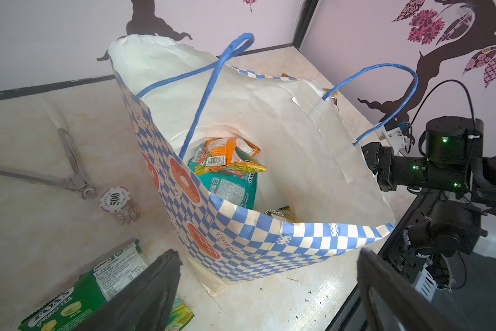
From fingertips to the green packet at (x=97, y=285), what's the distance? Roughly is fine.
32 cm.
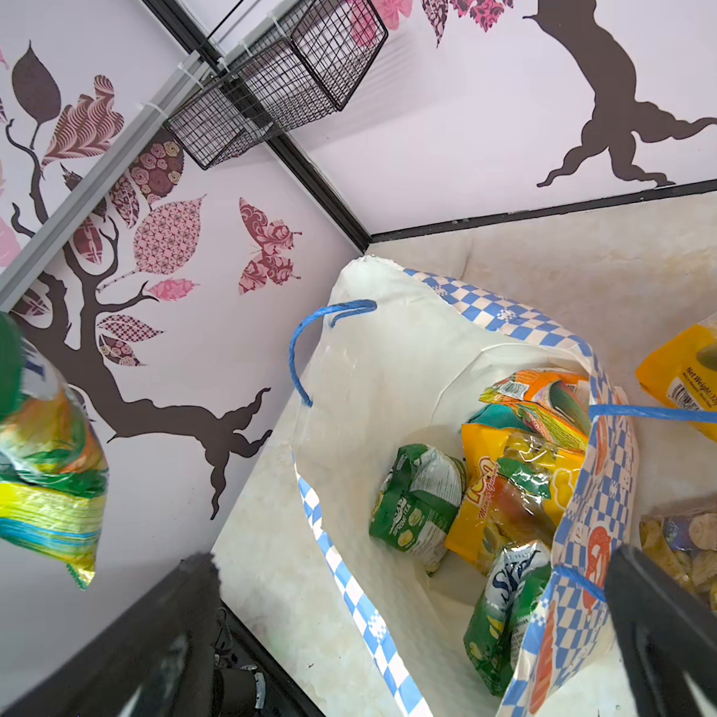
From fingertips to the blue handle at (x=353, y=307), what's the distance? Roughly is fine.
27 cm.
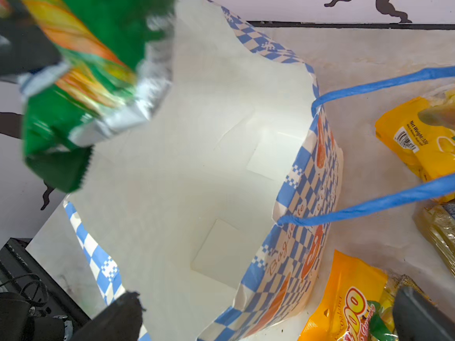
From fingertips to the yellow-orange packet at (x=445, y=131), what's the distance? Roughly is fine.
33 cm.
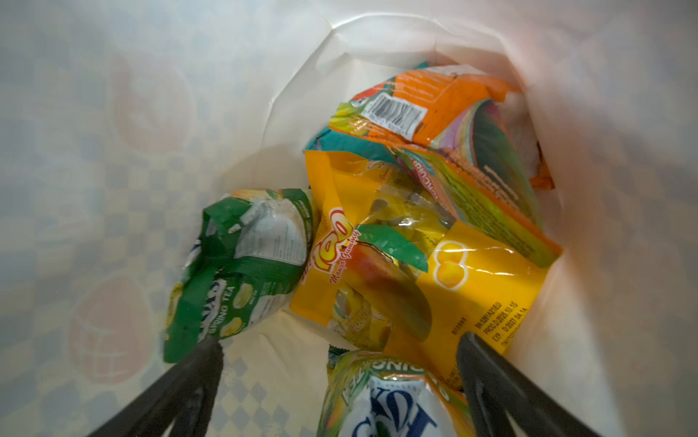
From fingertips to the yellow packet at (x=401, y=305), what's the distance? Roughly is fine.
10 cm.
